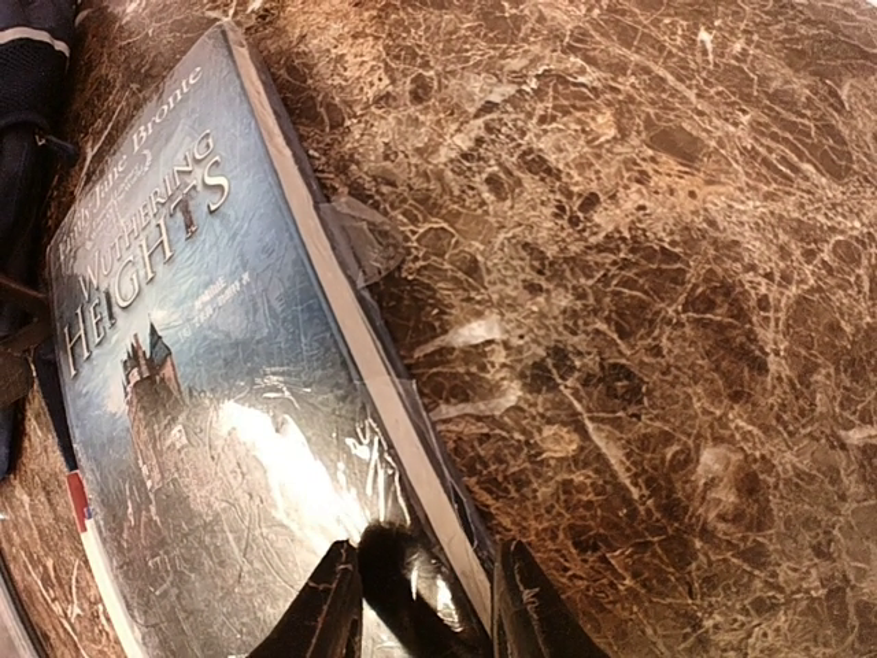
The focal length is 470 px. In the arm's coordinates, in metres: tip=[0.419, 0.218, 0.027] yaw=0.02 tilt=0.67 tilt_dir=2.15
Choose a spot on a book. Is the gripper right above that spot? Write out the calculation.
Book: at (206, 357)
Going straight down, the gripper lands at: (427, 568)
Offset right in the picture ≈ -0.063 m
Offset up in the picture ≈ 0.047 m
Picture right, in the arm's axes = (cos(yaw), sin(yaw)) = (cos(0.02), sin(0.02)) = (1.000, 0.020)
Picture up, in the arm's axes = (-sin(yaw), cos(yaw)) = (-0.020, 1.000)
Move = offset right × picture right + offset up × picture up = -0.063 × (1.000, 0.020) + 0.047 × (-0.020, 1.000) = (-0.064, 0.046) m
Goal = tip + move = (0.419, 0.218) + (-0.064, 0.046) = (0.355, 0.264) m
Distance to move = √((-0.064)² + 0.046²) = 0.079 m
Lined up (within 0.02 m)? 0.079 ≥ 0.02, so no
